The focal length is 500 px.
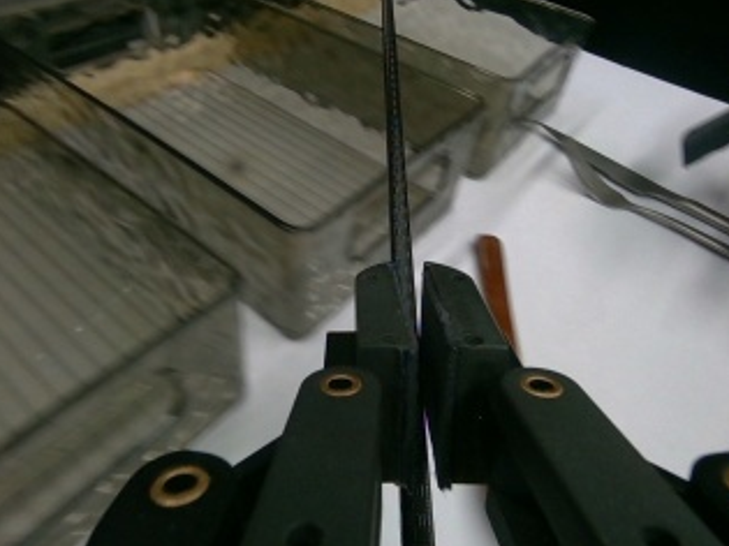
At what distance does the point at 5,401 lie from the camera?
0.215 m

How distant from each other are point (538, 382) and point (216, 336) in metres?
0.133

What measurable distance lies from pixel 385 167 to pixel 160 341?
0.762ft

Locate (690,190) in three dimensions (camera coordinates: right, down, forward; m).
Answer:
(0.244, -0.061, 0.372)

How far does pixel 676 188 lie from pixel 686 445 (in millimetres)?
214

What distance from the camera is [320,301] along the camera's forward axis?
243 millimetres

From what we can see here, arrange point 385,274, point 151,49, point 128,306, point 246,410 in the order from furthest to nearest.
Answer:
point 151,49
point 128,306
point 246,410
point 385,274

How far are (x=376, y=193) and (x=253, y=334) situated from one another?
0.095m

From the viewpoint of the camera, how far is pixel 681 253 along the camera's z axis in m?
0.327

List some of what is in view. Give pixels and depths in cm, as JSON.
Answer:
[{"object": "thin black chopstick", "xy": [396, 135], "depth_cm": 13.6}]

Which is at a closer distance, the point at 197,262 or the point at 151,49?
the point at 197,262

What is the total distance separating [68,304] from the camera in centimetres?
25.0

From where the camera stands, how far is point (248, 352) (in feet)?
0.804

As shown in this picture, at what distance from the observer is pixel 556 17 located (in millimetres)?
399

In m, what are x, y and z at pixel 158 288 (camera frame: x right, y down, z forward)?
(-0.099, 0.007, 0.243)

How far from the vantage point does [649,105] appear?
17.85 inches

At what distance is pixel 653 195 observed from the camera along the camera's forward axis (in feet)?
1.183

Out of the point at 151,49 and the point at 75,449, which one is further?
the point at 151,49
